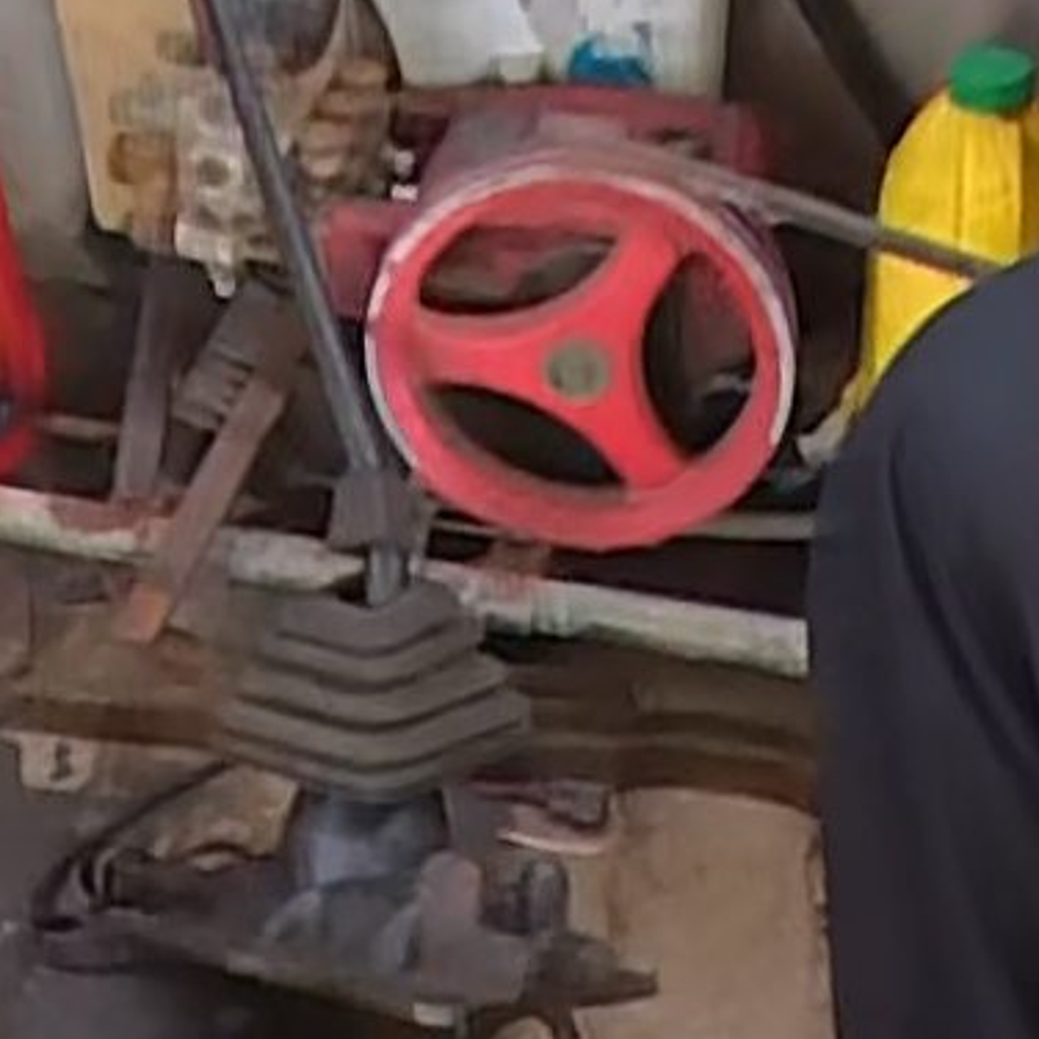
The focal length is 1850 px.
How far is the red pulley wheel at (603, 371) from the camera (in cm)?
81.2
